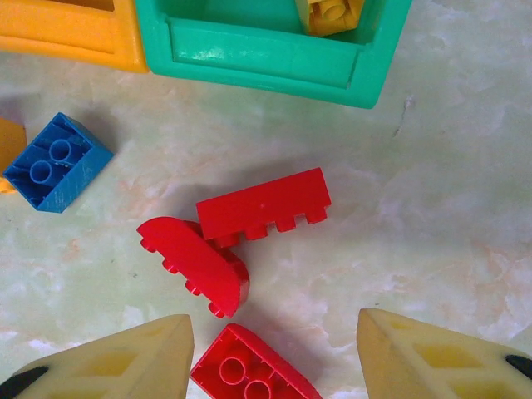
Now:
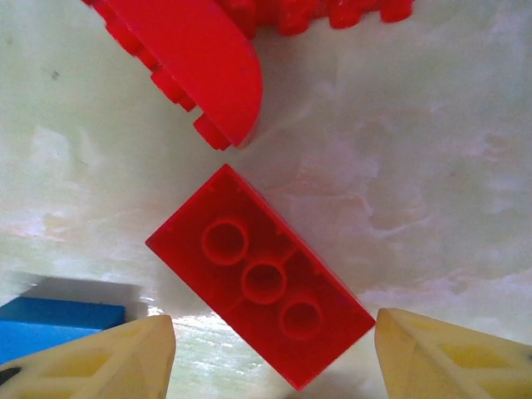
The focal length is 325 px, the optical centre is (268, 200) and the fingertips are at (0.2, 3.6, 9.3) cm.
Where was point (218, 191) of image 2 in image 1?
[225, 341]
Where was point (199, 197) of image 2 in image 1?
[215, 345]
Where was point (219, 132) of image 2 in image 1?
[220, 310]
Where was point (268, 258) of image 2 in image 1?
[259, 377]
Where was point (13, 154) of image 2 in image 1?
[112, 323]
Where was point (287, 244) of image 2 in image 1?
[269, 367]
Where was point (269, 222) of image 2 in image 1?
[256, 356]
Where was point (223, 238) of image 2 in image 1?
[231, 368]
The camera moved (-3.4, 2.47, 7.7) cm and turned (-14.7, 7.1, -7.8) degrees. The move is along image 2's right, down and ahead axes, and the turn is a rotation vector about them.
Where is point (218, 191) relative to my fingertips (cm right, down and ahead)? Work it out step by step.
Match in image 1: (225, 341)
Lens distortion: small
Without the rotation = (225, 341) rotated by (14.7, -7.1, 7.8) degrees = (175, 243)
Shift in y = 243 - 191 = 52 px
Pixels from centre = 243 - 200 = 43 px
Depth = (focal length × move down - pixels from centre × move ahead) / shift = (325 × 2.47 - 43 × 7.7) / 52 = (802.75 - 331.1) / 52 = 471.65 / 52 = 9.1 cm
Right of the camera = (x - centre x) × depth / focal length = (218 - 268) × 9.1 / 325 = -1.4 cm
Down from the camera = (y - centre y) × depth / focal length = (191 - 200) × 9.1 / 325 = -0.3 cm
From the fingertips = (right, down, depth) - fingertips = (-1.4, -0.3, 9.1) - (0.2, 3.6, 9.3) = (-1.6, -3.9, -0.2) cm
Between the fingers? no
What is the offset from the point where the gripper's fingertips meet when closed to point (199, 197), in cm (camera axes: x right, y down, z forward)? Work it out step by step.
Match in image 1: (215, 345)
Lens distortion: small
Without the rotation = (215, 345) rotated by (14.7, -7.1, 7.8) degrees = (165, 246)
Shift in y = 246 - 197 = 49 px
Pixels from centre = 246 - 200 = 46 px
Depth = (focal length × move down - pixels from centre × move ahead) / shift = (325 × 2.47 - 46 × 7.7) / 49 = (802.75 - 354.2) / 49 = 448.55 / 49 = 9.2 cm
Right of the camera = (x - centre x) × depth / focal length = (199 - 268) × 9.2 / 325 = -2.0 cm
Down from the camera = (y - centre y) × depth / focal length = (197 - 200) × 9.2 / 325 = -0.1 cm
From the fingertips = (right, down, depth) - fingertips = (-2.0, -0.1, 9.2) - (0.2, 3.6, 9.3) = (-2.2, -3.7, -0.1) cm
Between the fingers? no
